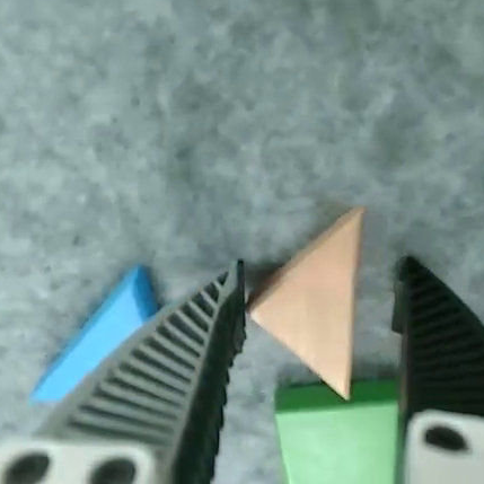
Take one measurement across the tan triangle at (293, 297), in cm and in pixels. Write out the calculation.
Actual span: about 2.4 cm
Endpoints: (250, 294), (353, 302)
Apparent span = sqrt((353 - 250)^2 + (302 - 294)^2) = 103 px
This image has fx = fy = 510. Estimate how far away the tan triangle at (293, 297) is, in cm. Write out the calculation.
Depth = focal length * actual span / apparent span = 510 * 2.4 / 103 = 11.9 cm
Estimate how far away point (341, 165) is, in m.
0.106
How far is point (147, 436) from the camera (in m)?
0.077
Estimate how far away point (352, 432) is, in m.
0.132
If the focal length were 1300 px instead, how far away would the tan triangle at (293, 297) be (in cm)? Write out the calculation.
Depth = focal length * actual span / apparent span = 1300 * 2.4 / 103 = 30.3 cm
